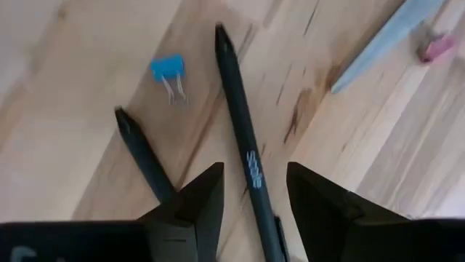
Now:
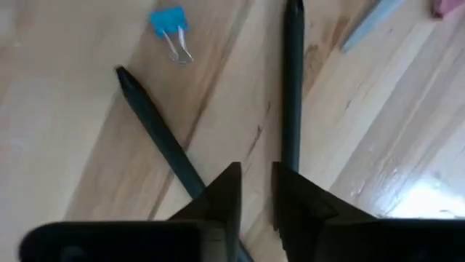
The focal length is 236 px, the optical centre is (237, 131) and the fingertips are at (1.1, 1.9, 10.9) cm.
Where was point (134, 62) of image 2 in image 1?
[133, 103]
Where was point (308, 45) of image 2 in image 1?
[301, 90]
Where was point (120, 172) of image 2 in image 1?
[113, 211]
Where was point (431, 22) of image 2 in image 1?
[422, 66]
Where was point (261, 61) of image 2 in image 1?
[258, 102]
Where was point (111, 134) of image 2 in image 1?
[106, 171]
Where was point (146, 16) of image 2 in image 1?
[147, 63]
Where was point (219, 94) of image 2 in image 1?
[214, 135]
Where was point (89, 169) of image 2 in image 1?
[82, 206]
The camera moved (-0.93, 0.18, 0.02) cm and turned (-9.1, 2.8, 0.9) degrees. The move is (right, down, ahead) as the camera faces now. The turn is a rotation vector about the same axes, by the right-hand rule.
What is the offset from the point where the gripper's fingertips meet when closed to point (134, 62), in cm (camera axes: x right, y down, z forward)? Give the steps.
In image 1: (133, 103)
Lens distortion: small
Without the rotation = (133, 103) rotated by (9.1, -2.8, -0.9) degrees = (114, 65)
Disparity in x = 114 - 134 = -20 px
Pixels from centre = 114 - 237 = -123 px
Depth = (focal length × move right - pixels from centre × move ahead) / disparity = (236 × (-0.93) - (-123) × 0.02) / (-20) = (-219.48 - (-2.46)) / (-20) = -217.02 / (-20) = 10.9 cm
Right of the camera = (x - centre x) × depth / focal length = (134 - 237) × 10.9 / 236 = -4.8 cm
Down from the camera = (y - centre y) × depth / focal length = (62 - 131) × 10.9 / 236 = -3.2 cm
Offset = (right, down, depth) - fingertips = (-4.8, -3.2, 10.9) - (1.1, 1.9, 10.9) = (-5.9, -5.1, 0.0) cm
Between the fingers? no
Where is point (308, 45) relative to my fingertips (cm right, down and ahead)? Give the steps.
In image 1: (301, 90)
Lens distortion: small
Without the rotation = (301, 90) rotated by (9.1, -2.8, -0.9) degrees = (290, 50)
Disparity in x = 290 - 308 = -18 px
Pixels from centre = 290 - 237 = 53 px
Depth = (focal length × move right - pixels from centre × move ahead) / disparity = (236 × (-0.93) - 53 × 0.02) / (-18) = (-219.48 - 1.06) / (-18) = -220.54 / (-18) = 12.3 cm
Right of the camera = (x - centre x) × depth / focal length = (308 - 237) × 12.3 / 236 = 3.7 cm
Down from the camera = (y - centre y) × depth / focal length = (45 - 131) × 12.3 / 236 = -4.5 cm
Offset = (right, down, depth) - fingertips = (3.7, -4.5, 12.3) - (1.1, 1.9, 10.9) = (2.6, -6.4, 1.4) cm
Between the fingers? no
